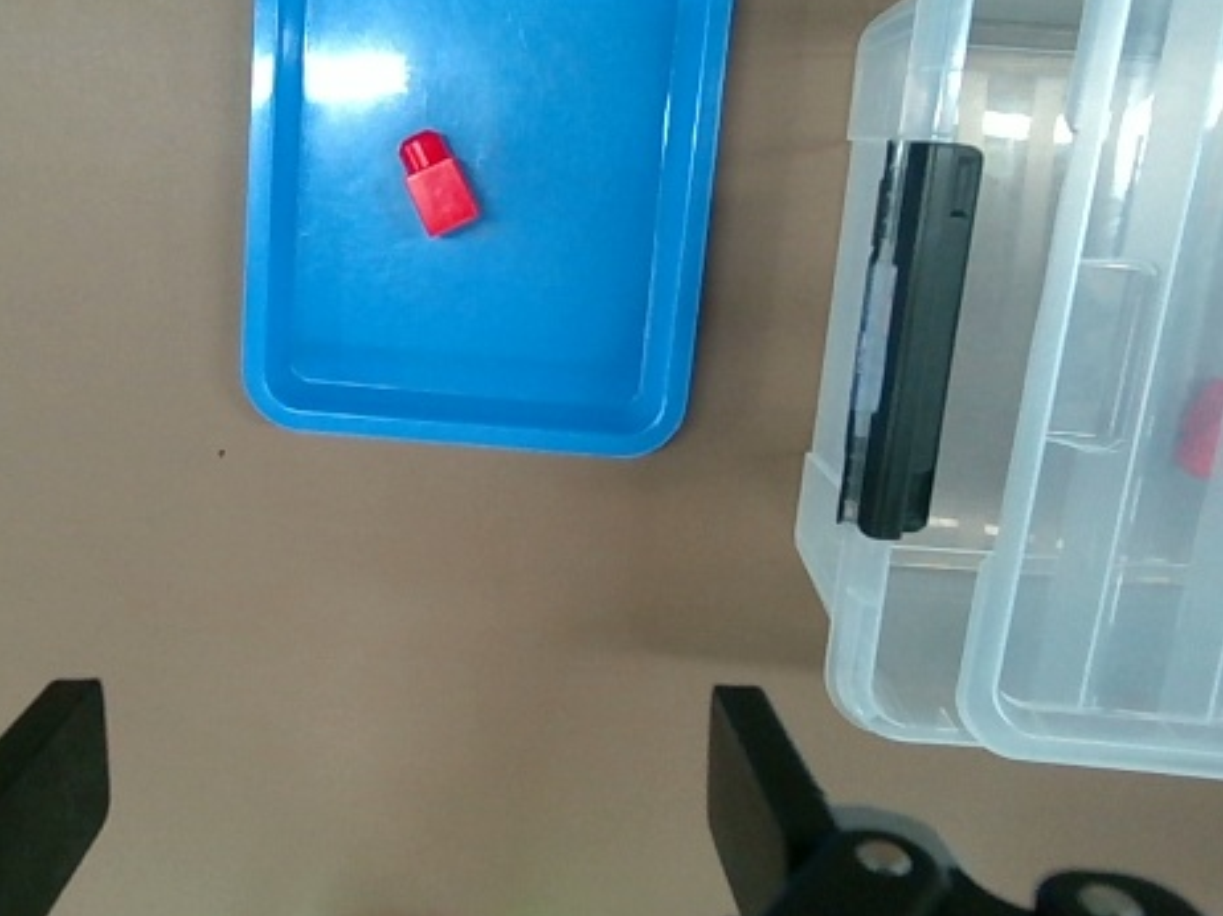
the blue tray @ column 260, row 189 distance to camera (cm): 60
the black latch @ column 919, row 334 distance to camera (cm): 45
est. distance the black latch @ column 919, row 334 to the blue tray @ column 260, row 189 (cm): 36
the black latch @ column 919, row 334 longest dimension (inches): 7
